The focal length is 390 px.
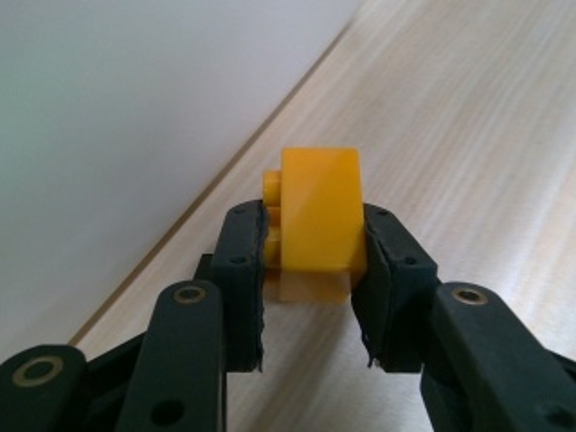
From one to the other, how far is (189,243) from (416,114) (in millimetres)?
96

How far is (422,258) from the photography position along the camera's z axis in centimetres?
7.0

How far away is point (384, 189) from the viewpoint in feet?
0.441

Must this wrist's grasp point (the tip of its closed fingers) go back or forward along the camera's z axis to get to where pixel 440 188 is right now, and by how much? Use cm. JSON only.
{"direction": "forward", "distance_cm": 2.2}

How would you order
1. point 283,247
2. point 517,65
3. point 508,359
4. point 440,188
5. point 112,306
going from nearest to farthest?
point 508,359
point 283,247
point 112,306
point 440,188
point 517,65

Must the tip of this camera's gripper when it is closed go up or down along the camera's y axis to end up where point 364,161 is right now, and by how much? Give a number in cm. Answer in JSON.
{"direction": "up", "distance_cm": 2.7}

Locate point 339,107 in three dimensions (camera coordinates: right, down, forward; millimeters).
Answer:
(19, -41, 148)

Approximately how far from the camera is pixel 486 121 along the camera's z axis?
14.8cm

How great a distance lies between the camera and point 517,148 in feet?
0.471

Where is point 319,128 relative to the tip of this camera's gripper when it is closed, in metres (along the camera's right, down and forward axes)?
(0.006, -0.039, 0.030)

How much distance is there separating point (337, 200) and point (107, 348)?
0.078 meters

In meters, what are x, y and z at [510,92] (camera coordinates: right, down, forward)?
(0.087, -0.048, 0.154)

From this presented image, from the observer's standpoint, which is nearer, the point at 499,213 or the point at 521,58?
the point at 499,213

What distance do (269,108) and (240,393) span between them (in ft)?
0.279

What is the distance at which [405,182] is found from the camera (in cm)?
13.6

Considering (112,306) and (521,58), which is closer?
(112,306)

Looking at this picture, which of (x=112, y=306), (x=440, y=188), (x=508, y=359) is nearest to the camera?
(x=508, y=359)

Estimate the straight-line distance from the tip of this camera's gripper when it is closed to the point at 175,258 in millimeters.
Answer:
42

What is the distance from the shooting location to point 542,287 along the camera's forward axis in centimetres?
12.2

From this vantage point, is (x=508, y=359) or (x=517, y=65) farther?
(x=517, y=65)

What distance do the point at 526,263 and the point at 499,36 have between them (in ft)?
0.333

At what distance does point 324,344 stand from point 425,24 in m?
0.141

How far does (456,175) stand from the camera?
13.8 cm

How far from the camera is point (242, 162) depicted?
5.36 inches

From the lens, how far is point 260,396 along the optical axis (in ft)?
0.347

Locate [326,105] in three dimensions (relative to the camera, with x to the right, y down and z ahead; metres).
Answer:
(0.014, -0.042, 0.148)

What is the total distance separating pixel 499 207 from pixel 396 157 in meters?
0.038
